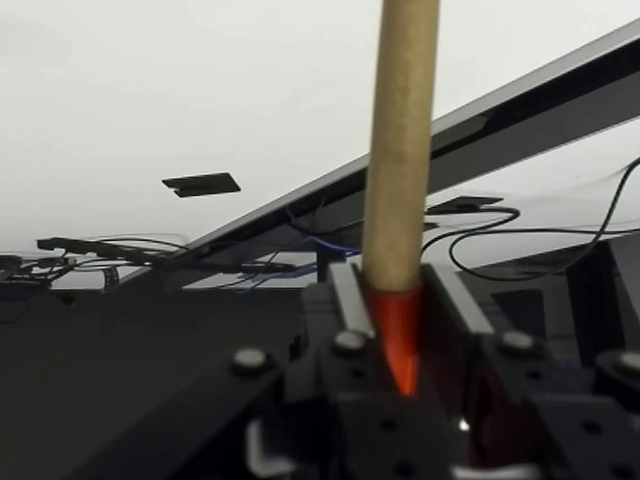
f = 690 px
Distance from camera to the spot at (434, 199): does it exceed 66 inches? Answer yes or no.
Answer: no
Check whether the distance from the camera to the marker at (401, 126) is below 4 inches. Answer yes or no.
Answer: no
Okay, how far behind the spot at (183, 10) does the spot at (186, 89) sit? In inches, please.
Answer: Approximately 4.5 inches.
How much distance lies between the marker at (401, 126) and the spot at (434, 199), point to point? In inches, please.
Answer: Somewhere around 31.3 inches.
